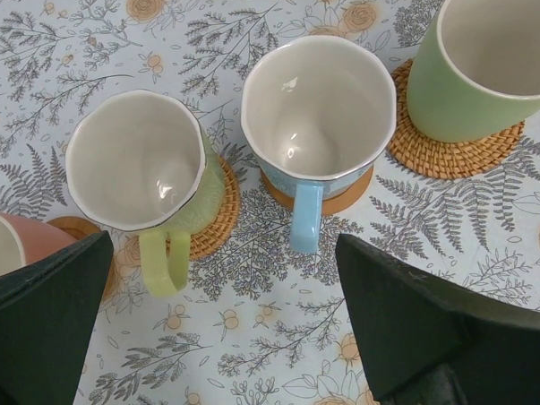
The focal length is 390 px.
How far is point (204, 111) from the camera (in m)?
0.34
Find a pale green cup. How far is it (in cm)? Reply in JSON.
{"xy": [511, 48], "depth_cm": 24.5}
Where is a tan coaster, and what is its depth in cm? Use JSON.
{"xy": [338, 207], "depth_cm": 30.4}
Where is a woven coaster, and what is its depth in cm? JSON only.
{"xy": [210, 238], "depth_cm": 31.7}
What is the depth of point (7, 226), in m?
0.23
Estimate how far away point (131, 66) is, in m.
0.37
